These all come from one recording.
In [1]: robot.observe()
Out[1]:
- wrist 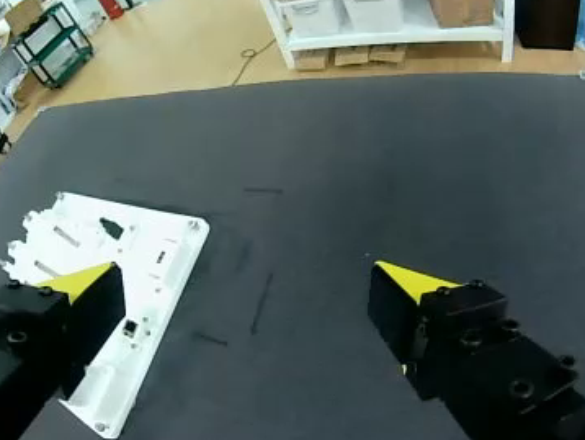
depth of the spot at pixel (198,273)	33 cm
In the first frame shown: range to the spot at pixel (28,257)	38 cm
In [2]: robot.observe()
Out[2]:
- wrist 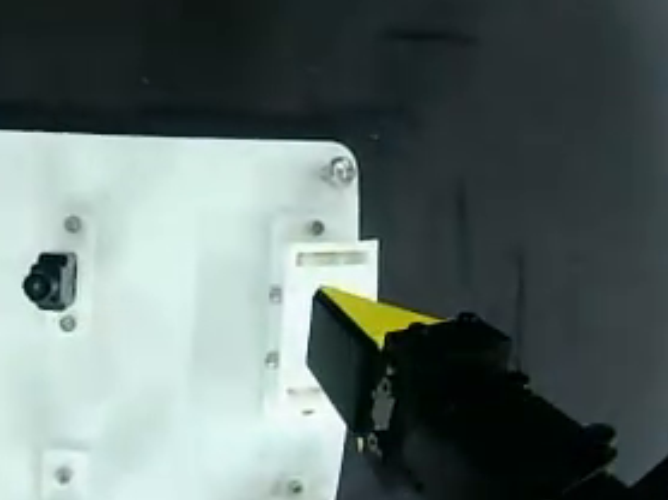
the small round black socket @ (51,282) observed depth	11 cm
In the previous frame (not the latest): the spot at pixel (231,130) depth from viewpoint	43 cm
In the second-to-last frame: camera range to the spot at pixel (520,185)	27 cm
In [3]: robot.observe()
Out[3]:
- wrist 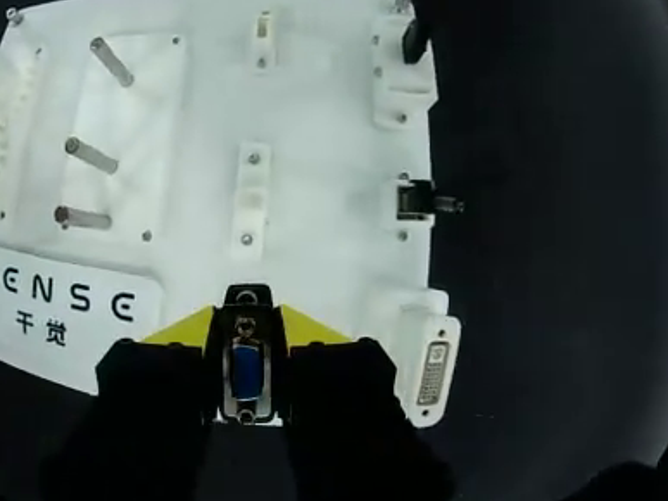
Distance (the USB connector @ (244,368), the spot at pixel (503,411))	19 cm
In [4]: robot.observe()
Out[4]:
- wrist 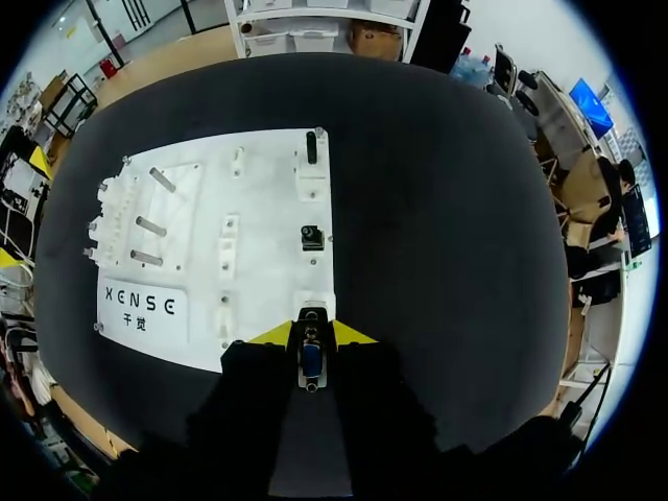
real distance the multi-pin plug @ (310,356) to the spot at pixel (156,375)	20 cm
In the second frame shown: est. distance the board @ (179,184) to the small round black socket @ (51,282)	6 cm
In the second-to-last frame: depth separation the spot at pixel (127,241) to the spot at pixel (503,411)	4 cm
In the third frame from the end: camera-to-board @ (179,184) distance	15 cm
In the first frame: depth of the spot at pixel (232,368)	27 cm
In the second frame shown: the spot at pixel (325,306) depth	11 cm
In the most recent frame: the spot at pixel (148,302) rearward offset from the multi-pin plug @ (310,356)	8 cm
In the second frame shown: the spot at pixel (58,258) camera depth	12 cm
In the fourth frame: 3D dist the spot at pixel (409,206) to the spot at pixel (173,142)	31 cm
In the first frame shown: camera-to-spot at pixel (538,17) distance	100 cm
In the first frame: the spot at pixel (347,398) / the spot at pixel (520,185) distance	23 cm
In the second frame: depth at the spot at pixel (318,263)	15 cm
